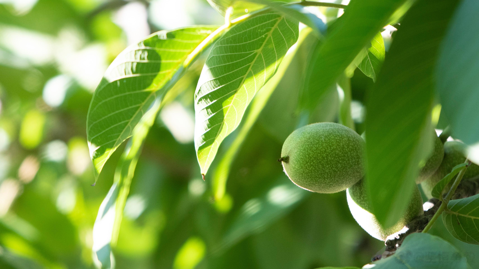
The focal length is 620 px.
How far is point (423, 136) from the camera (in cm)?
25.6
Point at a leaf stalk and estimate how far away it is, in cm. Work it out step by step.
Position in the image: (447, 197)
Opposite edges: (426, 231), (470, 160)
Size in pixels = √((470 - 426)² + (231 - 160)²) = 84 px
Real size ≈ 4.5 cm
Depth = focal length · real size / size in pixels = 620 · 4.5 / 84 = 33.2 cm
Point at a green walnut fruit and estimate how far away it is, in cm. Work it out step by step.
Position in the image: (324, 157)
Opposite edges: (281, 156), (362, 159)
Size in pixels = √((362 - 281)² + (159 - 156)²) = 81 px
Real size ≈ 4.7 cm
Depth = focal length · real size / size in pixels = 620 · 4.7 / 81 = 36.0 cm
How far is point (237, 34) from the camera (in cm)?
32.6
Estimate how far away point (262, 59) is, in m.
0.332
